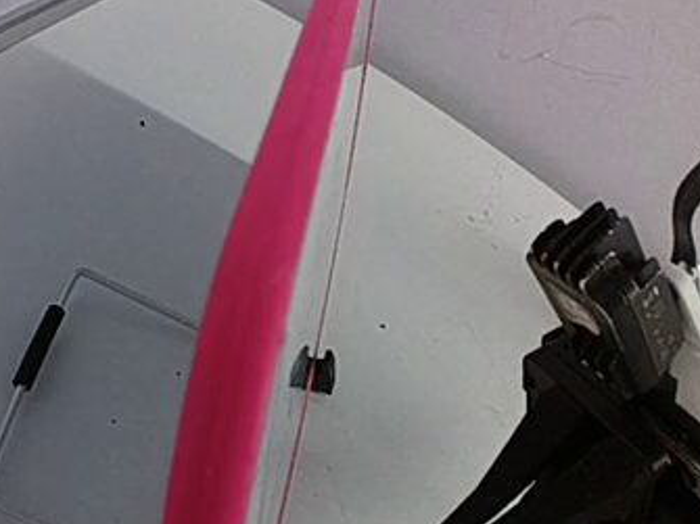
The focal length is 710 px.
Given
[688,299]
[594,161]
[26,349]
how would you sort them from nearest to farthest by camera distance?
[688,299] → [26,349] → [594,161]

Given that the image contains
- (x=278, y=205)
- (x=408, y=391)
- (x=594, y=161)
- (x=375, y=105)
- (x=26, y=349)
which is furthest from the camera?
(x=594, y=161)

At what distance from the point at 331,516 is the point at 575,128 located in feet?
1.812

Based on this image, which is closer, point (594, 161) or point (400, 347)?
point (400, 347)

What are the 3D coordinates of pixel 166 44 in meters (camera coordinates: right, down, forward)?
(-0.165, -0.206, 0.631)

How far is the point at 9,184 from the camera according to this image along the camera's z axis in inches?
17.16

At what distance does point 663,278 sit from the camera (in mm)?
184

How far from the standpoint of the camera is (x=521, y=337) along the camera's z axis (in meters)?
0.577

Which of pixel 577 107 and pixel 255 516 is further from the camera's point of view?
pixel 577 107

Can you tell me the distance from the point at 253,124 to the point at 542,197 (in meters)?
0.334

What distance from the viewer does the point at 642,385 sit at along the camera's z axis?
0.199 m

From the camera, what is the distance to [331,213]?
56.5 centimetres

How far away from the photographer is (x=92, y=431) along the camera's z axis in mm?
353

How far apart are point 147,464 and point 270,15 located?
55.6 cm

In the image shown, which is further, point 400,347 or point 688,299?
point 400,347

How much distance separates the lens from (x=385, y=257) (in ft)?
1.833

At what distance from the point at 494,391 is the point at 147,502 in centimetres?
27.8

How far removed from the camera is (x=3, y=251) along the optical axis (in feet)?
1.311

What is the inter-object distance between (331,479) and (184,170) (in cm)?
25.6

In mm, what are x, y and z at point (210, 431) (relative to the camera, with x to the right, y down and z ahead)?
(-11, 14, 56)

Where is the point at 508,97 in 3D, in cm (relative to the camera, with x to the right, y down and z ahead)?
(18.2, -18.5, 78.0)

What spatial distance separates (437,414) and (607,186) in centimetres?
44.3

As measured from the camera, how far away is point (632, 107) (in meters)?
0.737
